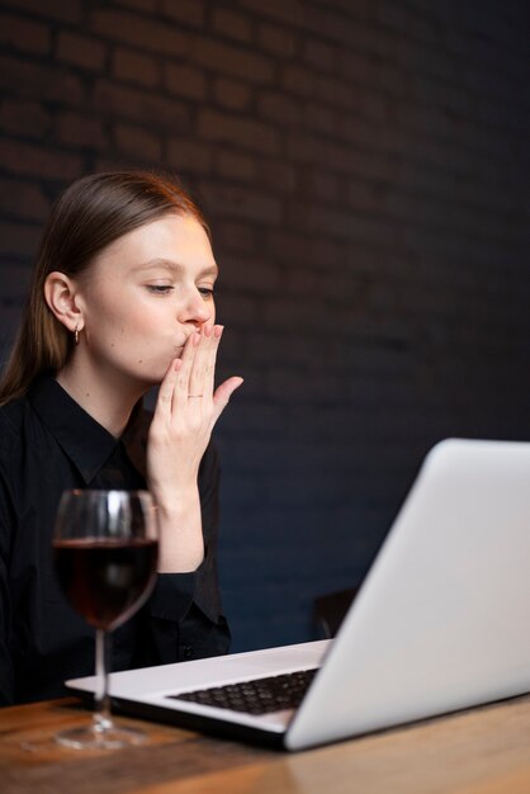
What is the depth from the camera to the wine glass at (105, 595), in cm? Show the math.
Opposite edges: (105, 490), (105, 749)
Physical span across the line of sight ≈ 20.3 cm
Span in pixels = 749 − 490 = 259 px
Focal length ≈ 1850 px
Distance from the camera = focal length × physical span / span in pixels = 1850 × 20.3 / 259 = 145.0 cm
